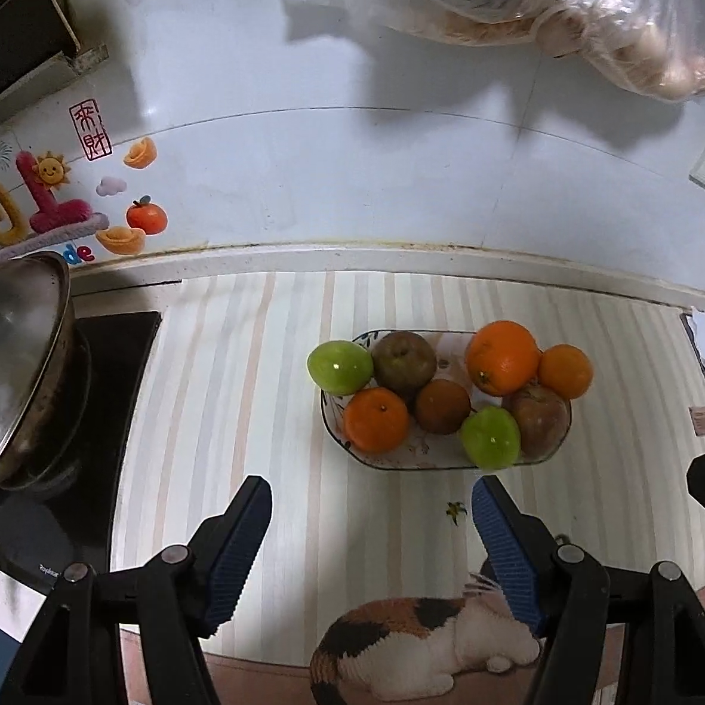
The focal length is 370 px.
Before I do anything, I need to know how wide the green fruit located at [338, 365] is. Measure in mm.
Around 56 millimeters, I'd say.
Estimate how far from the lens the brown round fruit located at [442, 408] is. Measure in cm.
The camera is 34.0 centimeters from the brown round fruit located at [442, 408].
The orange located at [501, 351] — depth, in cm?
34.5 centimeters.
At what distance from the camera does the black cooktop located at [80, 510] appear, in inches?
About 12.2 inches from the camera.
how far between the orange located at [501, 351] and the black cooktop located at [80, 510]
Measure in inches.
Estimated: 19.9 inches.
